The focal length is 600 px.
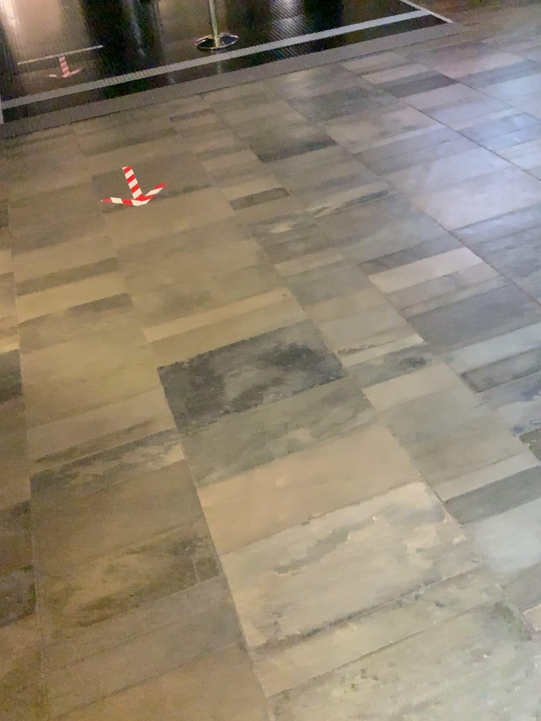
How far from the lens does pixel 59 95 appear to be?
4.51m

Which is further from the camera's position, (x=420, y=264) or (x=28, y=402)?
(x=420, y=264)

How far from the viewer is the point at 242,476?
1.73m

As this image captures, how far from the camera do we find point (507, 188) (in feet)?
9.22

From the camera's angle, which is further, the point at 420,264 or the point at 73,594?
the point at 420,264

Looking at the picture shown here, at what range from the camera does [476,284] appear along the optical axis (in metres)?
2.29

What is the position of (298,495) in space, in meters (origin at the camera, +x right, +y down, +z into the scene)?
(0.08, 0.40, 1.66)

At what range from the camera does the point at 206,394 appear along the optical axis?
6.58 feet

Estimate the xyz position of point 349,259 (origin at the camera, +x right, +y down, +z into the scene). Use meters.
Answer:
(0.34, -0.39, 2.51)

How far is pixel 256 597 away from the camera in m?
1.45

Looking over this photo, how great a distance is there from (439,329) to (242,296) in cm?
78

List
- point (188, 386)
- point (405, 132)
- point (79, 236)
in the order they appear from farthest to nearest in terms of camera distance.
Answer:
point (405, 132), point (79, 236), point (188, 386)

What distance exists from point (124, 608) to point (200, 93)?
380 cm

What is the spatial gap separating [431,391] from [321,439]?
1.30 feet

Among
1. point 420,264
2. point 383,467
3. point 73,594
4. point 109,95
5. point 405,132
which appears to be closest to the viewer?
point 73,594

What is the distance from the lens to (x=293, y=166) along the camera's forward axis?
3254 mm

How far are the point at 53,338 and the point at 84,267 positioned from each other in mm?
486

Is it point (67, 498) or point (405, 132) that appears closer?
point (67, 498)

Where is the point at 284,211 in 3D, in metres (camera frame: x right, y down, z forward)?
(0.07, -0.68, 2.88)

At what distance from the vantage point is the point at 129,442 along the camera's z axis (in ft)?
6.17

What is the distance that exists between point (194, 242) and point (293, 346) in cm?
89

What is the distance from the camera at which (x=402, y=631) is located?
135 centimetres

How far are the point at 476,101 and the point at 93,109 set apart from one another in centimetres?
262
